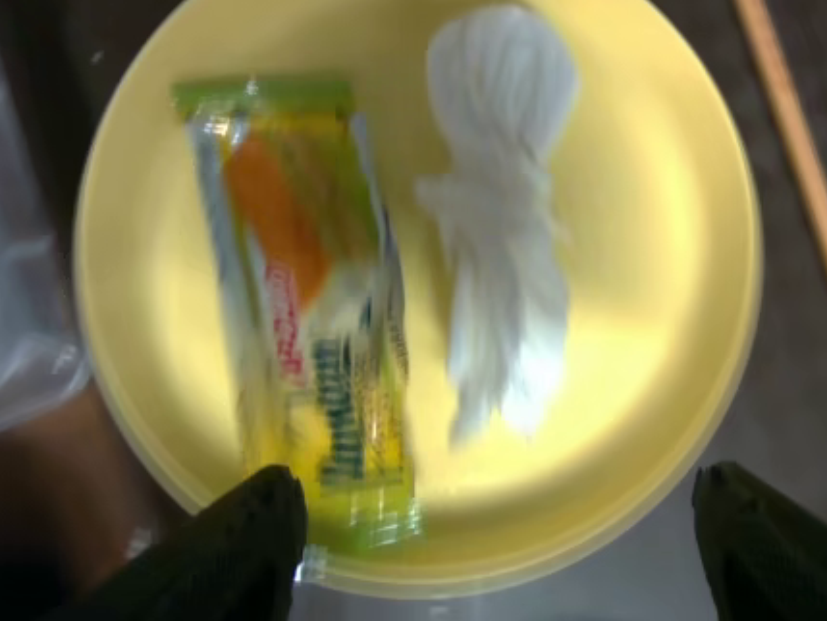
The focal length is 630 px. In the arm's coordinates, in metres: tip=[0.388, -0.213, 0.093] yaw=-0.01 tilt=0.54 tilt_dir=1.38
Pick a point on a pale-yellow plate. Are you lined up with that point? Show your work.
Pale-yellow plate: at (338, 0)
Where the gripper would land: (457, 410)
Offset right in the image ~ -0.037 m
Offset up in the image ~ 0.119 m
Image right, in the arm's axes = (cos(yaw), sin(yaw)) = (cos(-0.01), sin(-0.01)) = (1.000, -0.010)
Image up, in the arm's axes = (-sin(yaw), cos(yaw)) = (0.010, 1.000)
Move = offset right * image right + offset up * image up = -0.037 * (1.000, -0.010) + 0.119 * (0.010, 1.000) = (-0.036, 0.119) m
Goal = tip + move = (0.388, -0.213) + (-0.036, 0.119) = (0.352, -0.094) m
Distance to move = sqrt((-0.036)**2 + 0.119**2) = 0.124 m
Lined up (within 0.02 m)? 0.124 >= 0.02, so no
